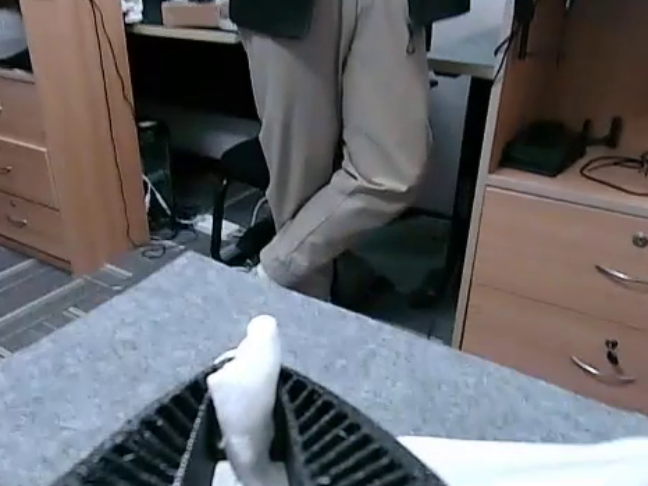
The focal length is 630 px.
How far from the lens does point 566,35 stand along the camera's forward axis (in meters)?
1.04

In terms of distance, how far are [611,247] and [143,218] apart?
51.48 inches

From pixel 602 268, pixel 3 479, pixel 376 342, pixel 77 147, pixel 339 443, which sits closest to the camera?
pixel 339 443

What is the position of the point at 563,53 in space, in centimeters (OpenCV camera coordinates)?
(38.1, -30.2, 105.9)

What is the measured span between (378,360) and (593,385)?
758mm

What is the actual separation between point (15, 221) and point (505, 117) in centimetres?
143.4

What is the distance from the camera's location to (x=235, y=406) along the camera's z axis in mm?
119

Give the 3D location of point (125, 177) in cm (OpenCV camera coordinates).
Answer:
(-55.9, -18.7, 176.1)

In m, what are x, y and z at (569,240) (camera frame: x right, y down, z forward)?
(0.370, -0.002, 0.992)

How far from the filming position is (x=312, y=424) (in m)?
0.11

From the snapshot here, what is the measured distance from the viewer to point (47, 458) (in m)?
0.38

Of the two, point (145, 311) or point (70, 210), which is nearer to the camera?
point (145, 311)

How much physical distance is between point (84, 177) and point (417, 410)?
1467mm

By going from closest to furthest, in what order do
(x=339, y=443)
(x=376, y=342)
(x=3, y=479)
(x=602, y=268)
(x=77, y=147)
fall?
(x=339, y=443)
(x=3, y=479)
(x=376, y=342)
(x=602, y=268)
(x=77, y=147)

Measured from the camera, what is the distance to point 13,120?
1.62 metres

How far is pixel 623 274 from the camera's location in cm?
97.4

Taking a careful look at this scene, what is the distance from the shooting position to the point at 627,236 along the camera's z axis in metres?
0.95

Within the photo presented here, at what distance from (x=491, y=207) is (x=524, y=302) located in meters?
0.17

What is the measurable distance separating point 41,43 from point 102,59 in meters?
0.17

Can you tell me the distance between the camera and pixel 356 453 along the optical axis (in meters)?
0.10

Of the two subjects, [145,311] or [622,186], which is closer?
[145,311]

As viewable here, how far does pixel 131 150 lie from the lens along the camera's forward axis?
1749mm
